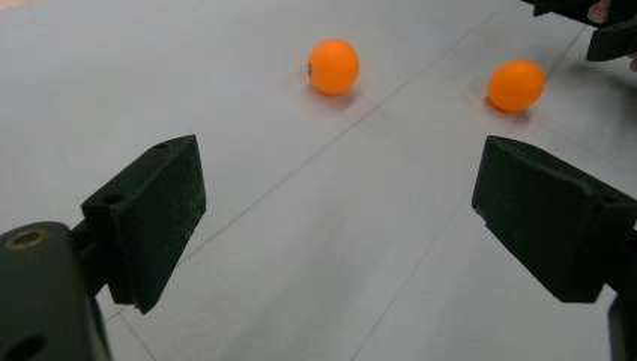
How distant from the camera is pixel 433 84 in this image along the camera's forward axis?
0.950 ft

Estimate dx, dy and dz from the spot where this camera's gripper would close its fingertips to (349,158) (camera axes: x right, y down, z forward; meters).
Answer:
(0.016, -0.010, 0.114)

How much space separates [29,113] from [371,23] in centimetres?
30.6

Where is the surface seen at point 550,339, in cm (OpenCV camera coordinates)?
(11.7, 8.0, 16.3)

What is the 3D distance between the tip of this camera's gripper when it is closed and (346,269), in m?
0.084

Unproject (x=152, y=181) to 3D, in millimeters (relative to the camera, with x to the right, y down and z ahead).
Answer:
(-38, 0, 74)

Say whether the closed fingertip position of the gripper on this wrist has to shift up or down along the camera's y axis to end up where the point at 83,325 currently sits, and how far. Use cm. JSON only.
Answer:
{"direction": "down", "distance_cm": 2.6}

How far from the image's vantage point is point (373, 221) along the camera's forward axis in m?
0.193

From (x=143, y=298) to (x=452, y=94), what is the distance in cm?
28.3

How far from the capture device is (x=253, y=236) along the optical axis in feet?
0.582

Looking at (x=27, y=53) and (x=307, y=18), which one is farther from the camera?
(x=307, y=18)

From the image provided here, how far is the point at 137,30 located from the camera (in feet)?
0.927

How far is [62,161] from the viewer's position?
0.625ft

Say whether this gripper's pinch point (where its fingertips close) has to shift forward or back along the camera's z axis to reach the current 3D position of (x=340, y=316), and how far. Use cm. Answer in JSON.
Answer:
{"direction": "forward", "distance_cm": 4.9}

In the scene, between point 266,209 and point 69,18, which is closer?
point 266,209

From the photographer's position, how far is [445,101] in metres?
0.276

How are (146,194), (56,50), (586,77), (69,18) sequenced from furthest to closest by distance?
(586,77) → (69,18) → (56,50) → (146,194)

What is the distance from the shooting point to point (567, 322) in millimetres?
169

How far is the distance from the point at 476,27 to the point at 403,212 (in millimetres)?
291

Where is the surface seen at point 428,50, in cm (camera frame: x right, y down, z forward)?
(11.1, -13.1, 32.6)

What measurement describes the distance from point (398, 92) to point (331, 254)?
0.163m

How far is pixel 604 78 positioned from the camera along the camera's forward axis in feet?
1.099

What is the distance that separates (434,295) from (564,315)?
71 mm

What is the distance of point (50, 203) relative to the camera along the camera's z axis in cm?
17.3

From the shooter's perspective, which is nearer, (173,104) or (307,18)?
(173,104)

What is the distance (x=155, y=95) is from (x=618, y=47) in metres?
0.331

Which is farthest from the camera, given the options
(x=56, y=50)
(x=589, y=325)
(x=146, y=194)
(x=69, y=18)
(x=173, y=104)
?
(x=69, y=18)
